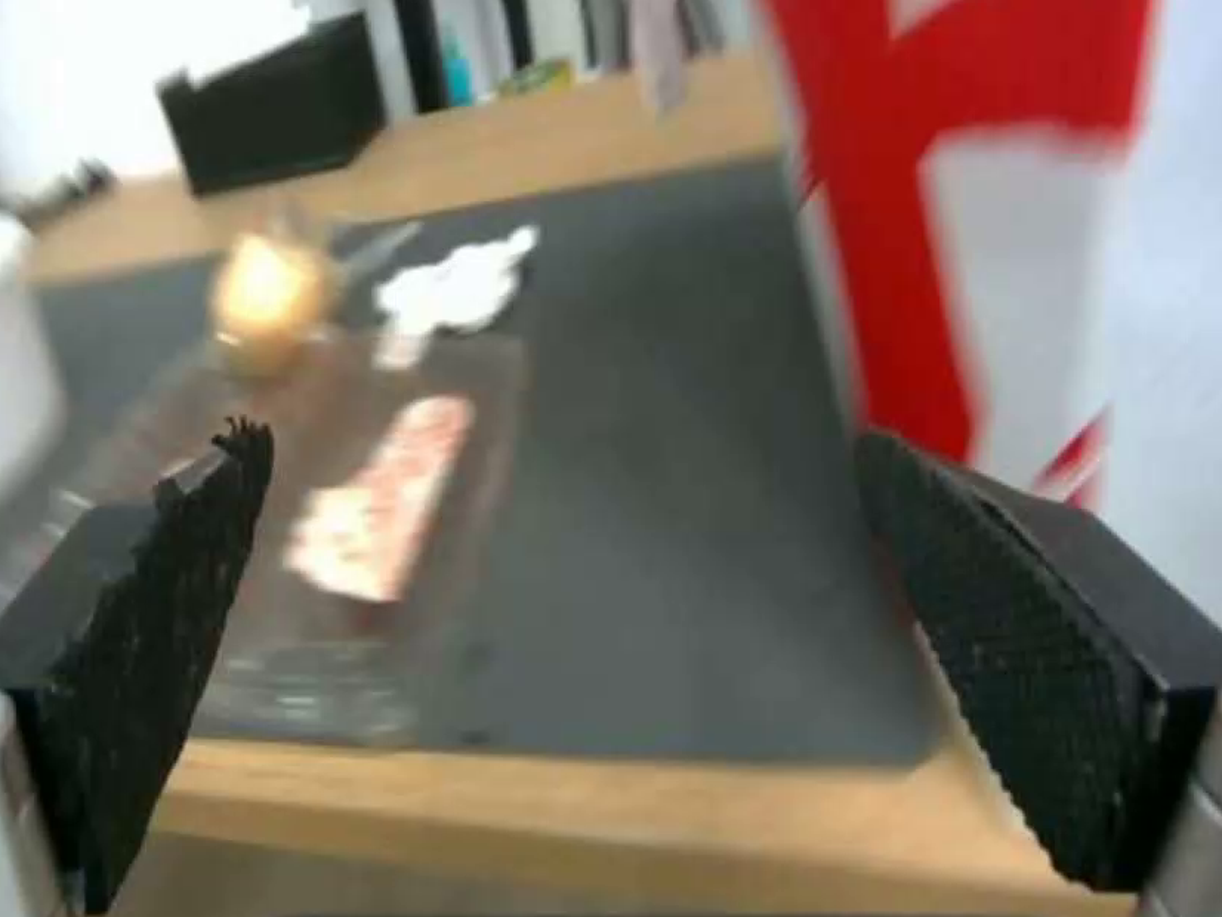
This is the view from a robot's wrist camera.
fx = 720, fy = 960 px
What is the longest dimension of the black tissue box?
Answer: 9.1 in
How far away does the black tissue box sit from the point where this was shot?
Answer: 30.2 in
